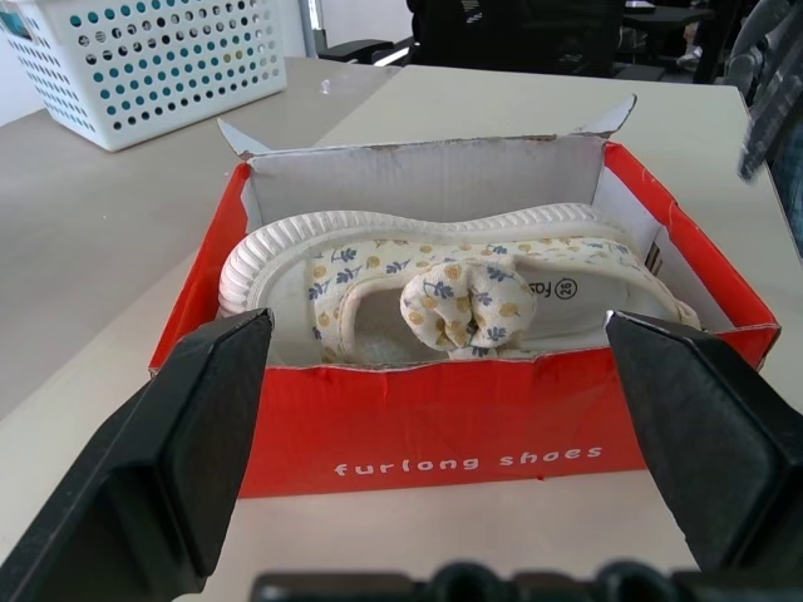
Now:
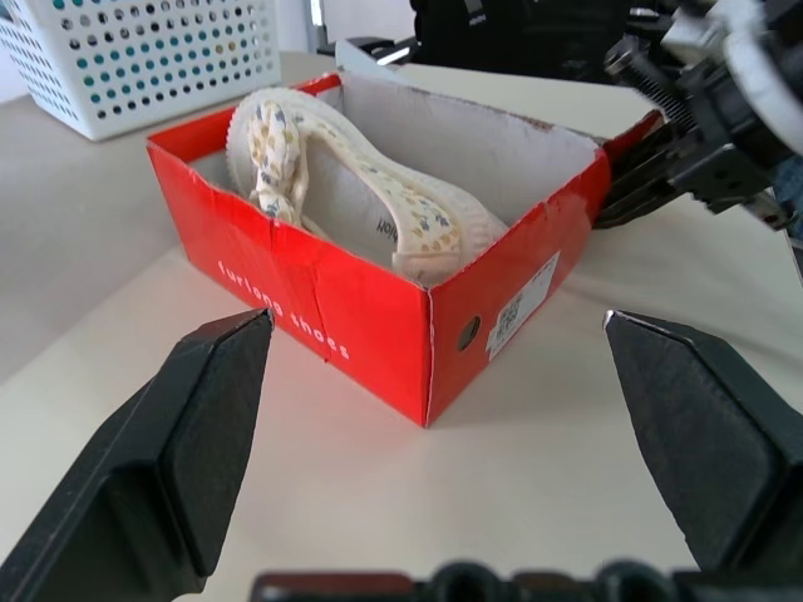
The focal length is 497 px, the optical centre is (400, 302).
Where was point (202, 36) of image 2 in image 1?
[211, 47]
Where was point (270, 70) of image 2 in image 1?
[276, 77]
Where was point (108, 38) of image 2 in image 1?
[122, 52]
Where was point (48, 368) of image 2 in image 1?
[86, 365]
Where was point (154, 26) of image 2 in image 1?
[165, 39]
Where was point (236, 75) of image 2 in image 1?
[244, 83]
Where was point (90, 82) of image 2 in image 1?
[106, 95]
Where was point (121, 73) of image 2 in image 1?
[134, 85]
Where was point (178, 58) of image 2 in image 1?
[188, 68]
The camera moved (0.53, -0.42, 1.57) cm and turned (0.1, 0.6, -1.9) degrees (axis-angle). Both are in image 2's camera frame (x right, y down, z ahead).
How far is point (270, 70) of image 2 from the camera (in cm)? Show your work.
Same point in image 1: (276, 77)
Lens distortion: small
Without the rotation = (276, 77) rotated by (-0.1, -0.6, 1.9) degrees = (278, 73)
Disparity in x = 278 − 270 = 8 px, too small to triangulate
Depth by eye ≈ 56.1 cm
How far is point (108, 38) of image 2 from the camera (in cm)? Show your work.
Same point in image 1: (122, 52)
Lens distortion: small
Without the rotation = (122, 52) rotated by (-0.1, -0.6, 1.9) degrees = (124, 42)
Disparity in x = 124 − 108 = 16 px
Pixels from centre = 124 − 400 = -276 px
Depth = (focal length × move right − pixels from centre × move ahead) ÷ disparity = (497 × 0.53 − (-276) × 1.57) ÷ 16 = (263.41 − (-433.32)) ÷ 16 = 696.73 ÷ 16 = 43.5 cm
